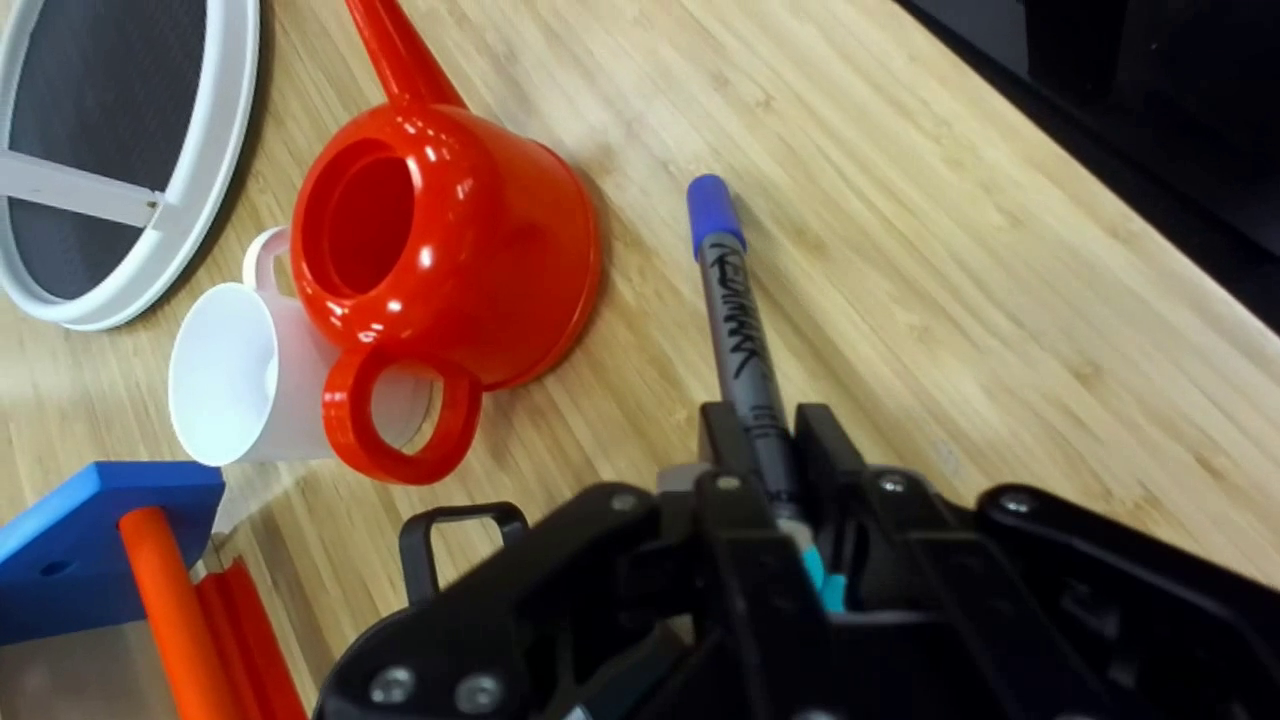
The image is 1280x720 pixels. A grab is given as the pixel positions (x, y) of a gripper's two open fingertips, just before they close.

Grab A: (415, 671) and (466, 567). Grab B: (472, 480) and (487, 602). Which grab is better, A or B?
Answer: B

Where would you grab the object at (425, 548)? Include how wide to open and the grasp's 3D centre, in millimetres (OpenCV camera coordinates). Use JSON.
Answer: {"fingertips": [[442, 548], [514, 533]], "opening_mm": 33, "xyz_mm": [-57, 62, 256]}

